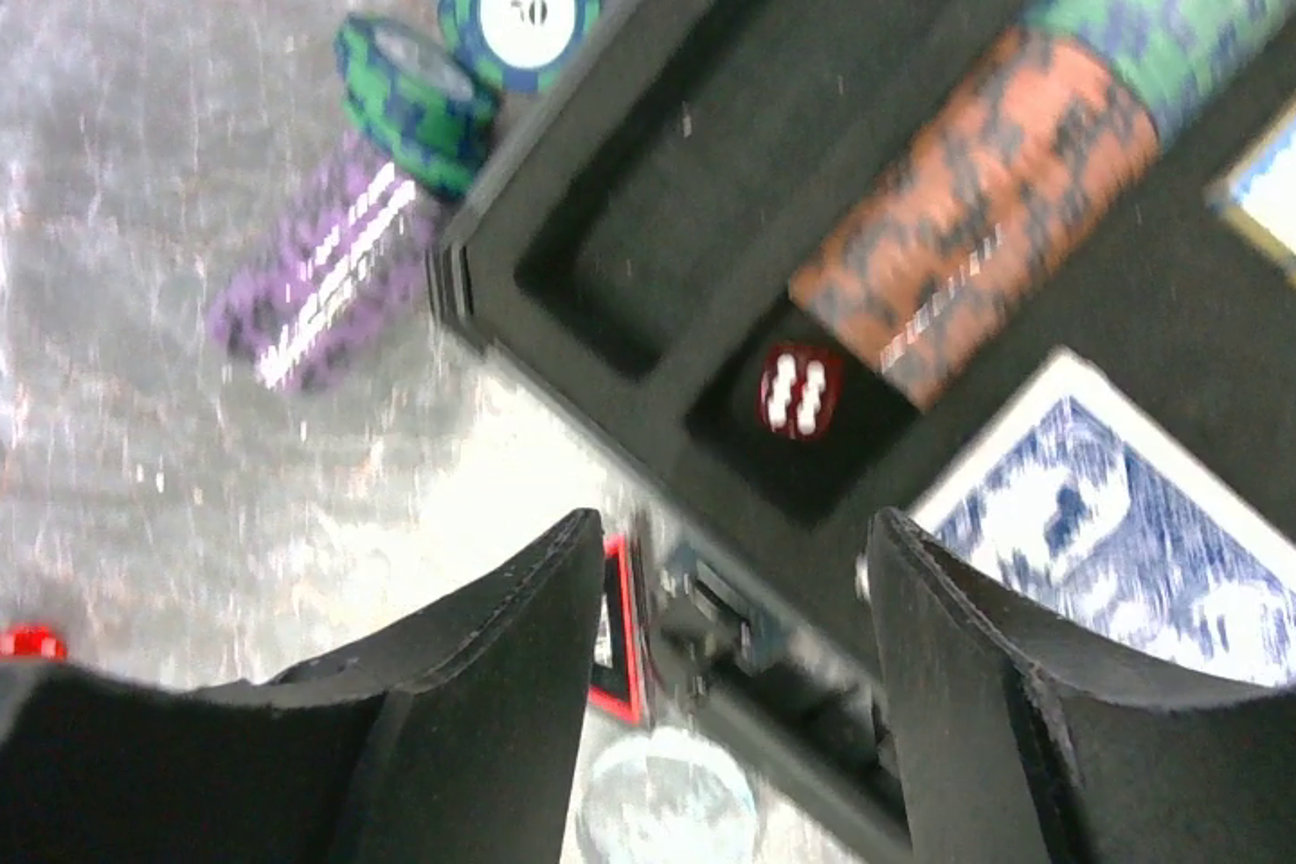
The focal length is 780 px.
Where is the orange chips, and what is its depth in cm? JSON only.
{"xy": [976, 200], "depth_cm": 14.6}
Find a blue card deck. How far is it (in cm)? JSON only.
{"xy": [1136, 542], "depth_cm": 16.2}
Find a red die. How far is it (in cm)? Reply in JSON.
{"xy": [798, 389], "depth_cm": 17.7}
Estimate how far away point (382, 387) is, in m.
0.24
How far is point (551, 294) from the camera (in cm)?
18.5
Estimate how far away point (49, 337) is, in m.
0.25
